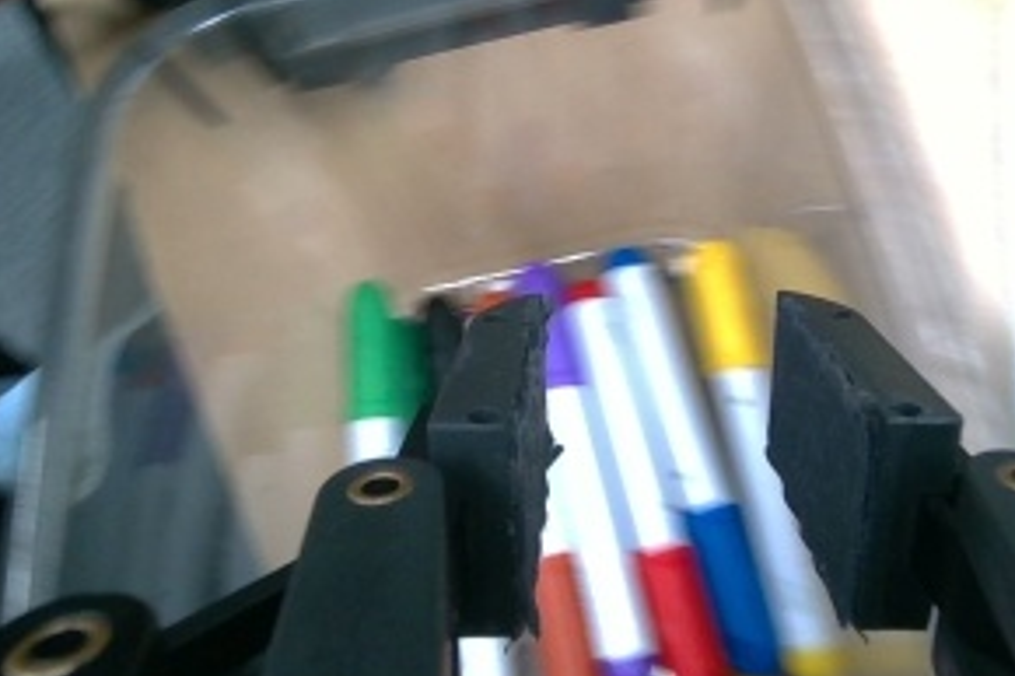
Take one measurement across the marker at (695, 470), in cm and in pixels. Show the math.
Actual size ≈ 13.5 cm
Endpoints: (622, 248), (762, 674)
Size in pixels = √((762 - 622)² + (674 - 248)²) = 448 px
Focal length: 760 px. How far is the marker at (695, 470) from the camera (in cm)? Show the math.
Distance = focal length × actual size / size in pixels = 760 × 13.5 / 448 = 22.9 cm
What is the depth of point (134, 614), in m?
0.059
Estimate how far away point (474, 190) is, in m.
0.296
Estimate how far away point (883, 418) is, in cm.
7.4
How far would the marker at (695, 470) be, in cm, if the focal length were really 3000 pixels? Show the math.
Distance = focal length × actual size / size in pixels = 3000 × 13.5 / 448 = 90.4 cm
